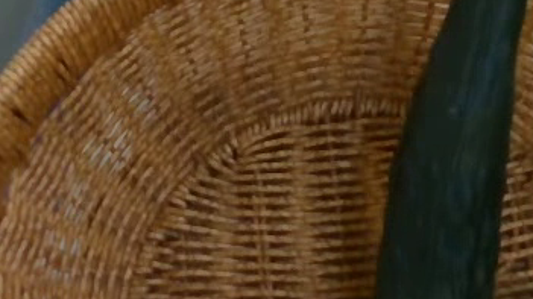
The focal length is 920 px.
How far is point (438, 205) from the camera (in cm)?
26.3
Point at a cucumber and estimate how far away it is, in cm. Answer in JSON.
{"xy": [442, 223], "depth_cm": 26.2}
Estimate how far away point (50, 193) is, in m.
0.313
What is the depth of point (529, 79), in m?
0.328
